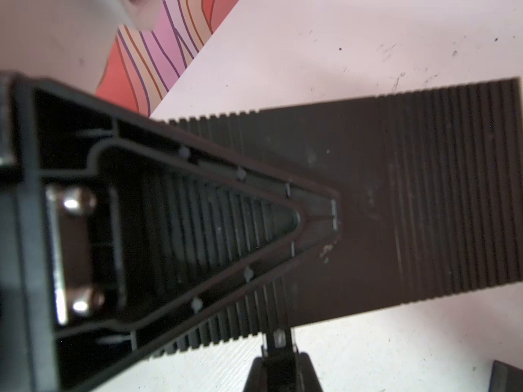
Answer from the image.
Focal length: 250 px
alignment move for the switch located at (419, 195)? Roughly is fine.
=> 5 cm to the right, 6 cm up
What's the distance from my viewpoint to the black plug located at (279, 378)? Roughly is fine.
=> 9 cm
